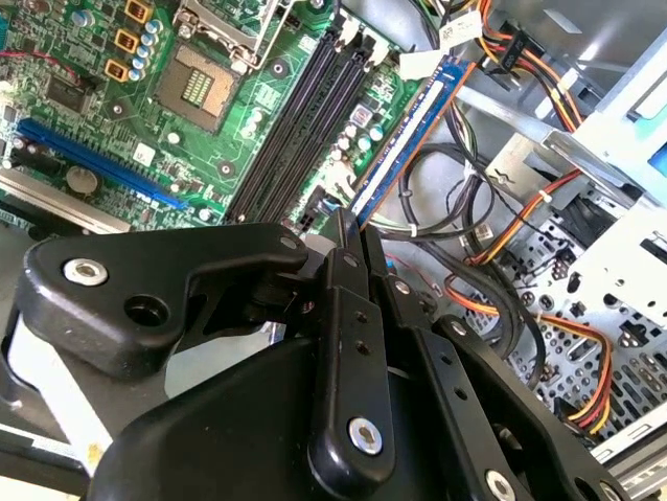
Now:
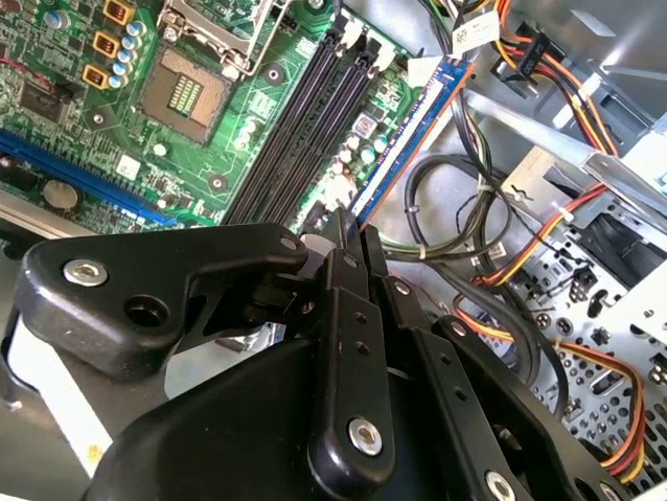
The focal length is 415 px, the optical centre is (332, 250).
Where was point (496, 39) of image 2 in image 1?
[479, 36]
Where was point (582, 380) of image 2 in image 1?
[561, 349]
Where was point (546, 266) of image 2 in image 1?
[531, 248]
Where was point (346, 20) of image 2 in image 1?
[344, 19]
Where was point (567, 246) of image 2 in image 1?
[550, 229]
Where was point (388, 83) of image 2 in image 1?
[382, 76]
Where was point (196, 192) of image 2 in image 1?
[206, 178]
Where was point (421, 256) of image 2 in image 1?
[413, 235]
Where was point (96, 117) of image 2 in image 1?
[116, 108]
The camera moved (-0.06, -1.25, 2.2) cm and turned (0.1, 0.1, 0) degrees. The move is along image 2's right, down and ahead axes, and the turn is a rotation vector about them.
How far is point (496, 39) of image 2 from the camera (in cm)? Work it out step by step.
In image 1: (479, 36)
Lens distortion: small
With the camera's turn undone = (479, 36) rotated by (-0.1, -0.1, 0) degrees = (478, 37)
Parallax in x = 478 − 496 = -18 px
Pixels from centre = 478 − 332 = 146 px
Depth = (focal length × move right − pixels from centre × move ahead) / parallax = (415 × (-0.06) − 146 × 2.2) / (-18) = (-24.9 − 321.2) / (-18) = -346.1 / (-18) = 19.2 cm
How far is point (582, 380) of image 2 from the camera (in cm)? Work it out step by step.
In image 1: (561, 349)
Lens distortion: small
With the camera's turn undone = (561, 349) rotated by (-0.1, -0.1, 0) degrees = (560, 350)
Parallax in y = 350 − 380 = -30 px
Pixels from centre = 350 − 250 = 100 px
Depth = (focal length × move down − pixels from centre × move ahead) / parallax = (415 × (-1.25) − 100 × 2.2) / (-30) = (-518.75 − 220) / (-30) = -738.75 / (-30) = 24.6 cm
